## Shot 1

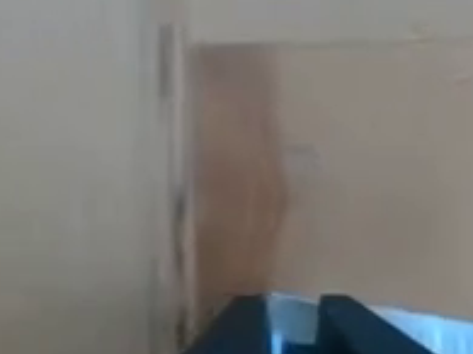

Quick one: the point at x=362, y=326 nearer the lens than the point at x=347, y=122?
yes
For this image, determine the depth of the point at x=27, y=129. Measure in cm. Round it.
11 centimeters
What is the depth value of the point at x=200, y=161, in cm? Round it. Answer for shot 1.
11 centimeters
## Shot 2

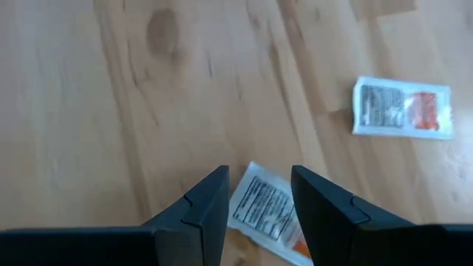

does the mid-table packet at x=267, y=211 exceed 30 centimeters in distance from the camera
no
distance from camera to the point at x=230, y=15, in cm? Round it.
14 centimeters
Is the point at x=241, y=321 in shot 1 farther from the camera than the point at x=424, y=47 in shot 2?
no
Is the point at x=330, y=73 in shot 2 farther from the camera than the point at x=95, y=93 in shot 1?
yes
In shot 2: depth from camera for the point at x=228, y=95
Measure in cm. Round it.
13 centimeters
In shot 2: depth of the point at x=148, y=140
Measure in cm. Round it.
12 centimeters
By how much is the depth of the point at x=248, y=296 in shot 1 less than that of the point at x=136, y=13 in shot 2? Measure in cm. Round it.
2 centimeters
